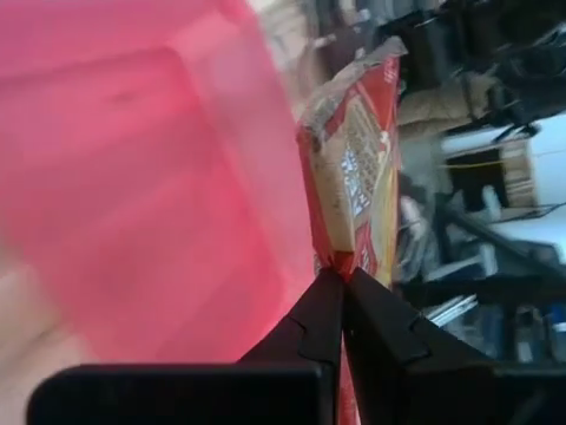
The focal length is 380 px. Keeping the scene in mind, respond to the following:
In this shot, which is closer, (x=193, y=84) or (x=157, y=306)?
(x=157, y=306)

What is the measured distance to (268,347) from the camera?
6.2 centimetres

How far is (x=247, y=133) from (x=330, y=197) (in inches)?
10.37

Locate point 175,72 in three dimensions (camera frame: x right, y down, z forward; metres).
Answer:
(-0.079, -0.103, 0.287)

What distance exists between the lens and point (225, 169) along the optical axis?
31.8cm

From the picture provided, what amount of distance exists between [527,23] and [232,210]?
1.105 feet

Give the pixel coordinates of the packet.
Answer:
[356, 155]

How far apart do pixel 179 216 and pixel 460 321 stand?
51.8cm

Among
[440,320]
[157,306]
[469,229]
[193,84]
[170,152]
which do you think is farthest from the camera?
[440,320]

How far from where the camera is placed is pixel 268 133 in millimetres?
374

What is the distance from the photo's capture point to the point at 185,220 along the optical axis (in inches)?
10.80

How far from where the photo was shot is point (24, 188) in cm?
19.4

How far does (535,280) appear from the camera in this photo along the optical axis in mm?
515

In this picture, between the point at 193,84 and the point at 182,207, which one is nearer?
the point at 182,207

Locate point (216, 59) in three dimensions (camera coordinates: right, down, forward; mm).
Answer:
(-56, -129, 327)

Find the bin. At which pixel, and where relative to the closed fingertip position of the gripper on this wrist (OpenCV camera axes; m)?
(131, 177), offset (-0.111, -0.042, 0.135)

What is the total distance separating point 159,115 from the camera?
0.882 ft

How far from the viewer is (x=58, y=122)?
0.695 feet

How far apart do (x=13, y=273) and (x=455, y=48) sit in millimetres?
458
